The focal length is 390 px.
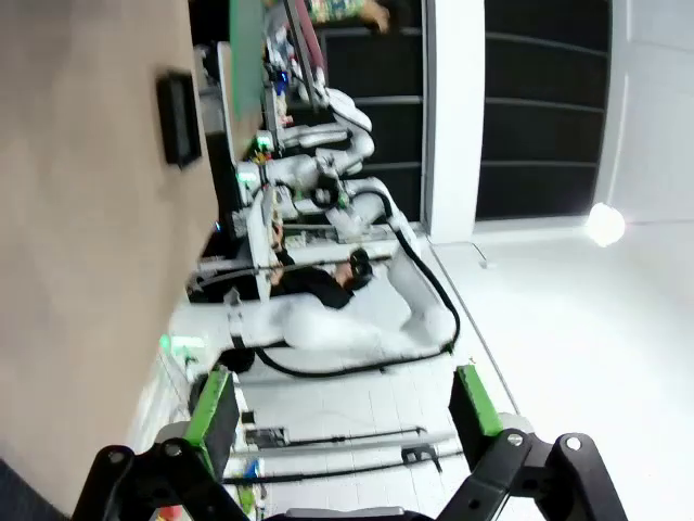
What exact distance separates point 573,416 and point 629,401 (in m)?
0.624

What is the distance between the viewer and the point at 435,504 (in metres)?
2.101

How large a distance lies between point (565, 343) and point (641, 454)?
134.5 cm

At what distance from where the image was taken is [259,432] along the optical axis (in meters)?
1.279

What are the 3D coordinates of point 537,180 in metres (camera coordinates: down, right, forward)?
(-1.214, 2.705, 5.011)

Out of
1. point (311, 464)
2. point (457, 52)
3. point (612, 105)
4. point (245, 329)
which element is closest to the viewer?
point (245, 329)

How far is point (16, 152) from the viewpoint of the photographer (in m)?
0.246

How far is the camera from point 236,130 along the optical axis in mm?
1754

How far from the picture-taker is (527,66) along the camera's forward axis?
4105 millimetres

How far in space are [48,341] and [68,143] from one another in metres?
0.206

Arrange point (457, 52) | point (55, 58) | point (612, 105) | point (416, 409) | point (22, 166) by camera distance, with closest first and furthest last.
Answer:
1. point (22, 166)
2. point (55, 58)
3. point (416, 409)
4. point (457, 52)
5. point (612, 105)

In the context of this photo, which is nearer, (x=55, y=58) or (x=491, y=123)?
(x=55, y=58)

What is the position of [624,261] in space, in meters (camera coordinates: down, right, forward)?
(-0.077, 3.777, 4.396)

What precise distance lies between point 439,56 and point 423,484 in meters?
4.105

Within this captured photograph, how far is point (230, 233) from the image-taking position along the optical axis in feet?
8.474

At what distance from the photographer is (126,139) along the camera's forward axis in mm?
471

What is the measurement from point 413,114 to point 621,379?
369.8cm

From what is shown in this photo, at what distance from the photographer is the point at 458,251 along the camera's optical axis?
191.70 inches

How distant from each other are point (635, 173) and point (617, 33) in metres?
1.981

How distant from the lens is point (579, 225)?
531.5 cm

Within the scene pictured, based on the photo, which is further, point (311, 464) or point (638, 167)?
point (638, 167)

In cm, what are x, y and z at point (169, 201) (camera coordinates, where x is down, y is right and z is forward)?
(-11.5, -31.0, 63.8)
